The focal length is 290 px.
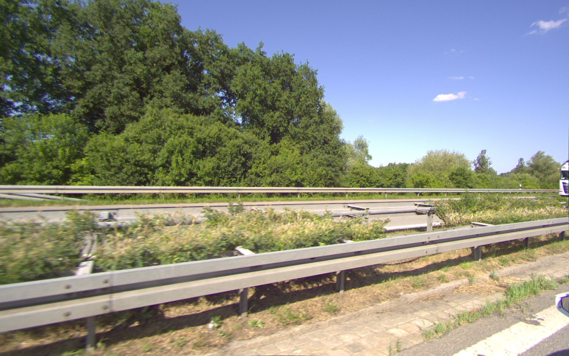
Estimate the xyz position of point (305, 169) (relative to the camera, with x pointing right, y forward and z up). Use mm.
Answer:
(1331, 20579, 718)

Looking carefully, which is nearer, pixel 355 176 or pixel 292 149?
pixel 292 149

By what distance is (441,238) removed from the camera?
434 centimetres

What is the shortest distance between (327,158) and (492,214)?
17.0 meters

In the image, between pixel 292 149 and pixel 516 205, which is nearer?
pixel 516 205

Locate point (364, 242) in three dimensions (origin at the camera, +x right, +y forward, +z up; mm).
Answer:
(903, 3410, -700)

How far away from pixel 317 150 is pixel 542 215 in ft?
54.7

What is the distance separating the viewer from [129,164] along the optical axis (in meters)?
15.6

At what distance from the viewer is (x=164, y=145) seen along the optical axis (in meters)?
16.8

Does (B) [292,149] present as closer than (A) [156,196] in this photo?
No

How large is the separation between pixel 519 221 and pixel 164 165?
644 inches

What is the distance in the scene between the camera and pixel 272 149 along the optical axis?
21.9 metres

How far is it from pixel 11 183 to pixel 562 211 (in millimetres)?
17953

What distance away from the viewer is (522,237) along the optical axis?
644 cm

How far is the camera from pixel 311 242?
10.9 ft

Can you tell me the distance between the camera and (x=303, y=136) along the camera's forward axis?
85.1 ft

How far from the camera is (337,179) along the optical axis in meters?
22.9

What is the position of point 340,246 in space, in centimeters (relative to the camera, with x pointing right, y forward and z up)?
(59, 322, -71)

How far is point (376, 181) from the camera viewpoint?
26251 mm

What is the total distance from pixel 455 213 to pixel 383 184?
21495 mm

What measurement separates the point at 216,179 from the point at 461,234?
55.6 ft

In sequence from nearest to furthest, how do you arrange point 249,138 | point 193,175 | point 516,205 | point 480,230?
1. point 480,230
2. point 516,205
3. point 193,175
4. point 249,138

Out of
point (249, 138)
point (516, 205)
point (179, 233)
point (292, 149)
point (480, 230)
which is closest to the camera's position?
point (179, 233)
